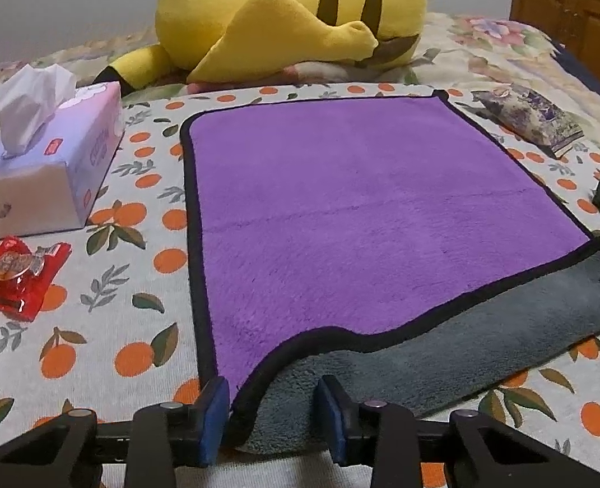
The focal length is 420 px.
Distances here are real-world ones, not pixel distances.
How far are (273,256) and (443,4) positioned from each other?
5.934 feet

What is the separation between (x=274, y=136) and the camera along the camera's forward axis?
36.0 centimetres

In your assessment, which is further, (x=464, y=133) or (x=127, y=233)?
(x=464, y=133)

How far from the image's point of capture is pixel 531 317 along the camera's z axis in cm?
19.7

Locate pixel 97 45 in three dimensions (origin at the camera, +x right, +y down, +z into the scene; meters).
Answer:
(-0.409, -0.426, 0.726)

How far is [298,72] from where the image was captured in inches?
21.34

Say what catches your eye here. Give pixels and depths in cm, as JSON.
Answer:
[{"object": "tissue box", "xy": [48, 164], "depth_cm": 23.2}, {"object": "red candy wrapper", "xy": [17, 271], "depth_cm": 21.3}, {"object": "purple towel", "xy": [362, 215], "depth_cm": 27.8}, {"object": "yellow plush", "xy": [289, 7], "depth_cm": 41.4}]

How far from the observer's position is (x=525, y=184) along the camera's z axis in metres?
0.33

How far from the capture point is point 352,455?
0.10m

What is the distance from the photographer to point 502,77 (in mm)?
633

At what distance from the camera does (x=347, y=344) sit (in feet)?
0.55

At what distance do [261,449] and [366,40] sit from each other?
49.8cm

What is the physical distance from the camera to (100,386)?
6.92 inches

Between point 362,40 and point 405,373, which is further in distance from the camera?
point 362,40

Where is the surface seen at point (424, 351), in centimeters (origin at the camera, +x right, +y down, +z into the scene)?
(5.8, 4.8, 18.2)

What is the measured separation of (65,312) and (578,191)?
16.86 inches

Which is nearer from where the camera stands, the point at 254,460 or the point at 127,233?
the point at 254,460

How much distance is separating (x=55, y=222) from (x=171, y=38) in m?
0.35
